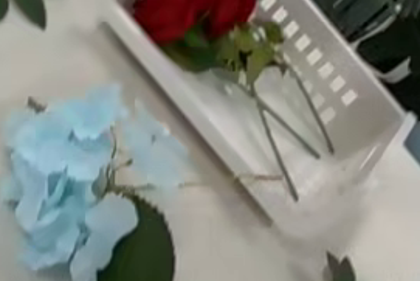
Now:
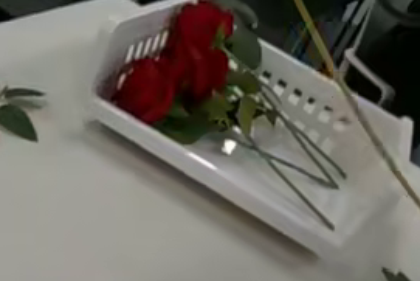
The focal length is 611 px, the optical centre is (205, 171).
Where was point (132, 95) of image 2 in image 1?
[151, 10]
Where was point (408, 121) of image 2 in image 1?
[411, 117]
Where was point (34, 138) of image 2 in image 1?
[43, 26]
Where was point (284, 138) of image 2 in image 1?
[289, 95]
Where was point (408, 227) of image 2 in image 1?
[374, 216]
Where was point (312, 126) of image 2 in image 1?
[320, 91]
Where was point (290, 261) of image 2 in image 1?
[245, 218]
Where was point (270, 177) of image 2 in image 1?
[259, 129]
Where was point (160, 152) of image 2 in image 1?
[158, 77]
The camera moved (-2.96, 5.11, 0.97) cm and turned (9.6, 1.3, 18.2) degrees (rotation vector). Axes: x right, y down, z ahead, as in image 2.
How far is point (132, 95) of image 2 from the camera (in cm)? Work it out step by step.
Same point in image 1: (151, 10)
Lens distortion: small
Corrected for the turn = (151, 10) rotated by (-9.6, -1.3, -18.2) degrees = (108, 140)
Shift in y = 140 - 95 = 45 px
Pixels from centre = 140 - 171 = -31 px
Depth = (focal length × move down - pixels from centre × move ahead) / shift = (611 × 5.11 - (-31) × 0.97) / 45 = (3122.21 - (-30.07)) / 45 = 3152.28 / 45 = 70.1 cm
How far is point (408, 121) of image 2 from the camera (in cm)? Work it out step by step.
Same point in image 1: (411, 117)
Lens distortion: small
Corrected for the turn = (411, 117) rotated by (-9.6, -1.3, -18.2) degrees = (383, 159)
Shift in y = 159 - 121 = 38 px
Pixels from centre = 159 - 171 = -12 px
Depth = (focal length × move down - pixels from centre × move ahead) / shift = (611 × 5.11 - (-12) × 0.97) / 38 = (3122.21 - (-11.64)) / 38 = 3133.85 / 38 = 82.5 cm
